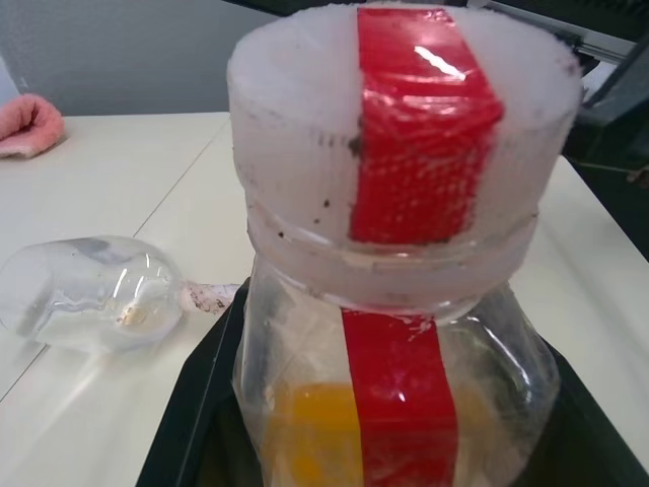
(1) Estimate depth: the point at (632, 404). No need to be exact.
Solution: 0.24 m
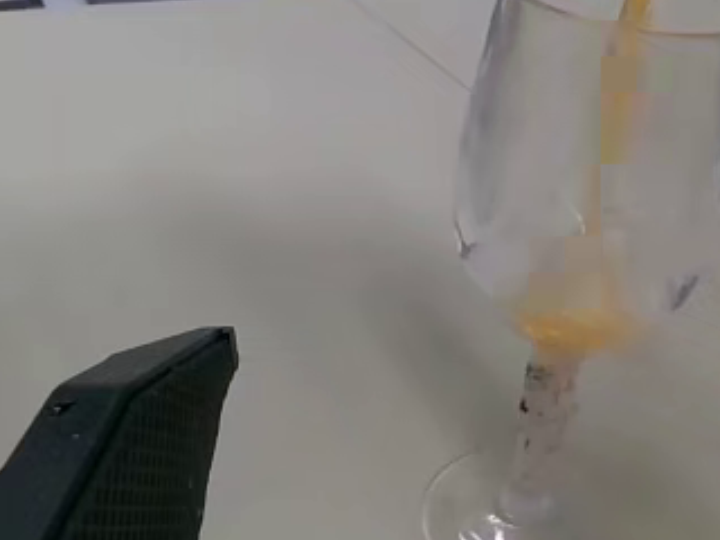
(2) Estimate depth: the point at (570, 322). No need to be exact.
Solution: 0.21 m
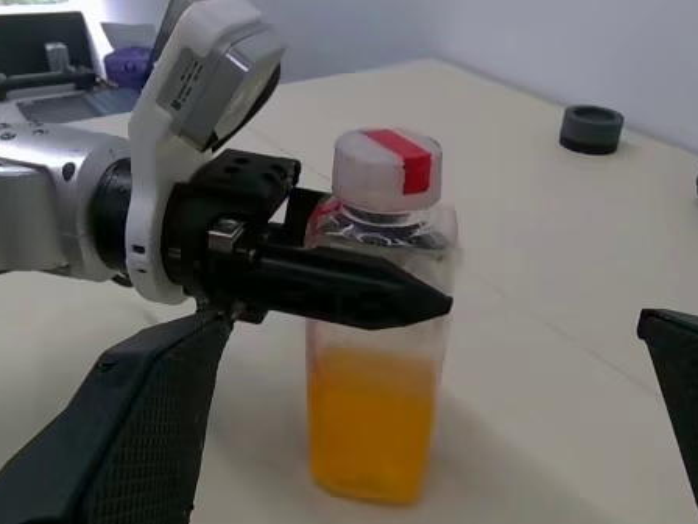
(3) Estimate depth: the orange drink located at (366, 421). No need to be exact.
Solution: 0.25 m
